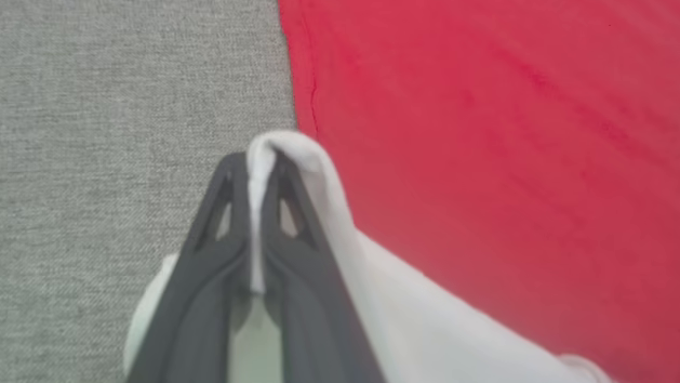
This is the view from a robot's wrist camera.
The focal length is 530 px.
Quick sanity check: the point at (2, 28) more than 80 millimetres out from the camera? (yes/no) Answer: yes
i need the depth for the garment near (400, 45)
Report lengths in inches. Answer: 8.2
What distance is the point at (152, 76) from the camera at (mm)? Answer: 175
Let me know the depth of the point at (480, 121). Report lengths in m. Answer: 0.201
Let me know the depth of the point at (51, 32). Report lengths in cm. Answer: 17.2
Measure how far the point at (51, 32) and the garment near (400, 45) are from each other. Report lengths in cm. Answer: 13.1
